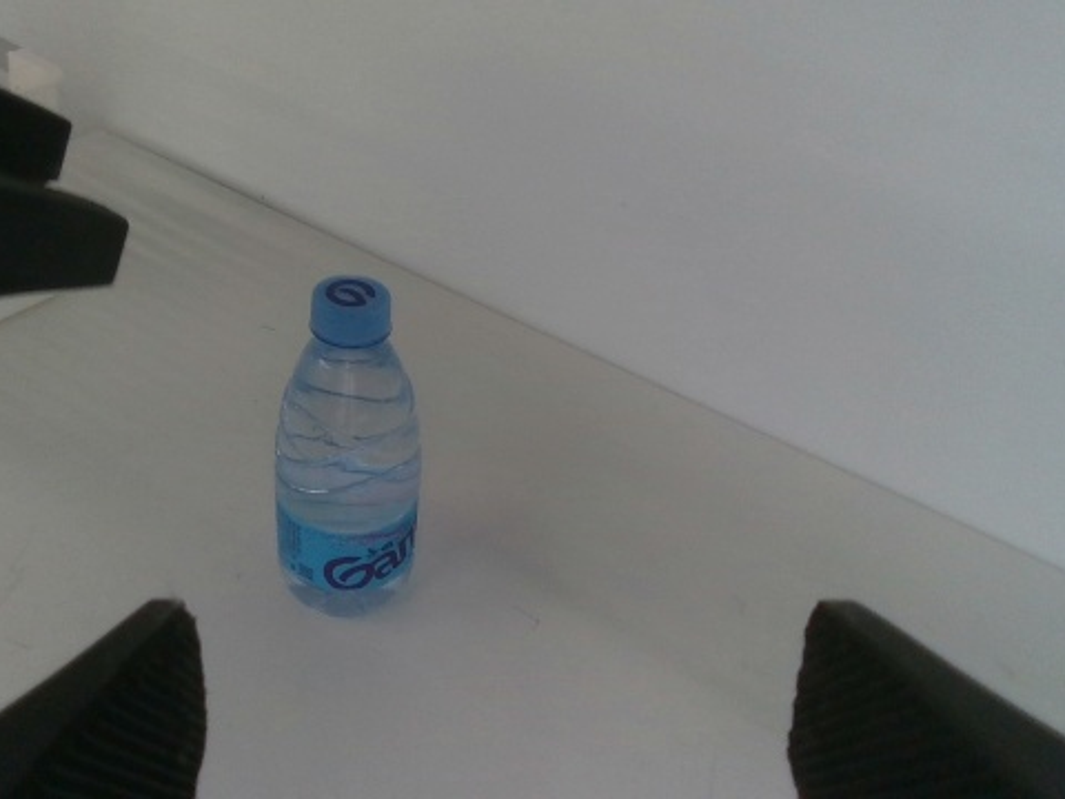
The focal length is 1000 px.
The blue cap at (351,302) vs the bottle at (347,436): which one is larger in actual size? the bottle
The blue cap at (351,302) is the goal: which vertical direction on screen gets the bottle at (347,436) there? up
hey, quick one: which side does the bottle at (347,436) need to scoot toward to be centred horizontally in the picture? right
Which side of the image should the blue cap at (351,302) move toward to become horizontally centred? right
